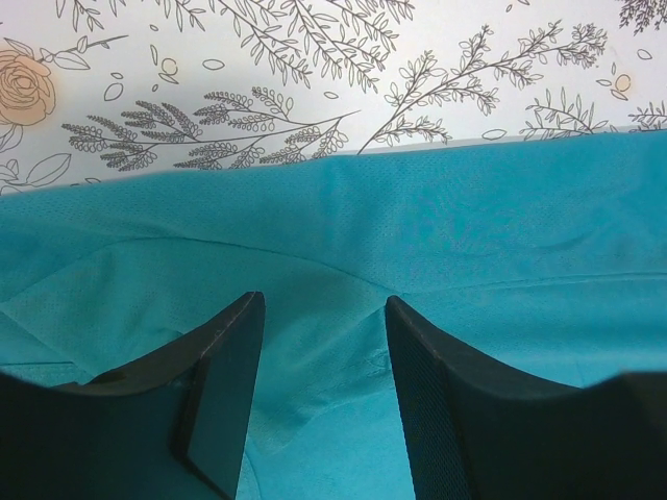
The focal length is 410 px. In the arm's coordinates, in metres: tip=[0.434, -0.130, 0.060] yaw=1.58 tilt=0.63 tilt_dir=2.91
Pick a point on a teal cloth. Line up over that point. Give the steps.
Teal cloth: at (528, 247)
Going straight down, the gripper lands at: (308, 272)
Error right in the picture ≈ 0.105 m
Error up in the picture ≈ 0.009 m
Picture right, in the arm's axes = (cos(yaw), sin(yaw)) = (cos(1.58), sin(1.58)) = (-0.009, 1.000)
Picture up, in the arm's axes = (-sin(yaw), cos(yaw)) = (-1.000, -0.009)
Move = error right * picture right + error up * picture up = 0.105 * (-0.009, 1.000) + 0.009 * (-1.000, -0.009) = (-0.010, 0.105) m
New position = tip + move = (0.434, -0.130) + (-0.010, 0.105) = (0.424, -0.025) m
Distance to move = sqrt((-0.010)^2 + 0.105^2) = 0.105 m
Lined up already (within 0.02 m)? 0.105 >= 0.02, so no
